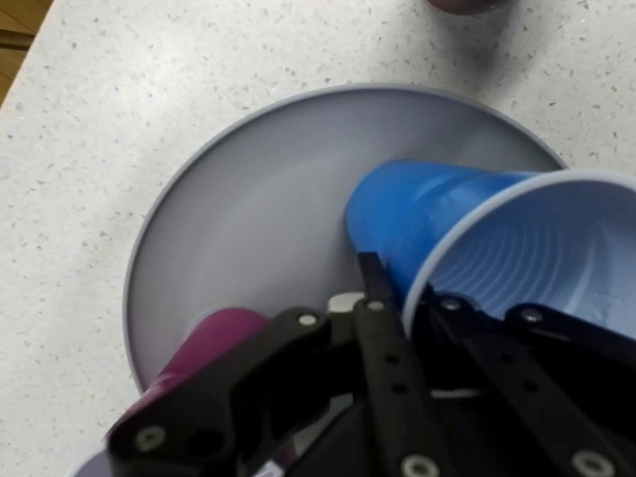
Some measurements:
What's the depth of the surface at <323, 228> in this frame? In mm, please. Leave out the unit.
260
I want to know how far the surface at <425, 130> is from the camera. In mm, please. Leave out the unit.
243
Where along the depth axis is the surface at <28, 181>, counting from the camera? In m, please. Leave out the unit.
0.249
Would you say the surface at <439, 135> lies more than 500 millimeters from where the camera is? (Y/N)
N
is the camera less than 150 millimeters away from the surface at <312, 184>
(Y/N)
N
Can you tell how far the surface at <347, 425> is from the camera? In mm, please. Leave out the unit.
89
